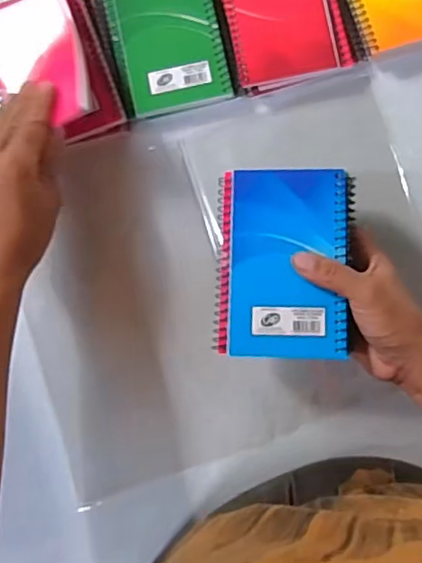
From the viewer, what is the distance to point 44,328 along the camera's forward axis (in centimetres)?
49.3

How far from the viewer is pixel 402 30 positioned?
0.449 metres

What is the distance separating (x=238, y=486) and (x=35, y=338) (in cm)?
19.7

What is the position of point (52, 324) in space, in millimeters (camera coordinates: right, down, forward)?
(-123, 31, 493)

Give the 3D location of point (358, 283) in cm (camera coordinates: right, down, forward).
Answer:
(10.0, 0.0, 38.3)

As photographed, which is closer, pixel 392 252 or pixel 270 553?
pixel 270 553

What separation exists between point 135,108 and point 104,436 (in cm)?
26.3

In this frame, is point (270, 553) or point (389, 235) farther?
point (389, 235)

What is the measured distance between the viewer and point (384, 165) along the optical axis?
46.2 cm

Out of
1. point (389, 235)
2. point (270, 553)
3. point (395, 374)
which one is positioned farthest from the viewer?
point (389, 235)

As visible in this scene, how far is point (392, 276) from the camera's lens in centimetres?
39.9

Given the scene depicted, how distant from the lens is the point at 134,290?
19.43 inches

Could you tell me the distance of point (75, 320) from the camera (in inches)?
19.42

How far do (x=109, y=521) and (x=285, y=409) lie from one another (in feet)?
0.513

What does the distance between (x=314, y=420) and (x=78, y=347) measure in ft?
0.651

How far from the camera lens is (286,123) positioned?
0.472 meters

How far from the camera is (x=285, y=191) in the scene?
406 millimetres

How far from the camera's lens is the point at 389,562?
27.4cm

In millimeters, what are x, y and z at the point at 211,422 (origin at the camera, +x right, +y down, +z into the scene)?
(3, 107, 480)

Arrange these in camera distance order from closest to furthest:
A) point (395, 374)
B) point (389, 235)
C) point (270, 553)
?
point (270, 553)
point (395, 374)
point (389, 235)

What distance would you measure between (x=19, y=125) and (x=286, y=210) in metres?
0.197

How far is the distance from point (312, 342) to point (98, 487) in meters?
0.211
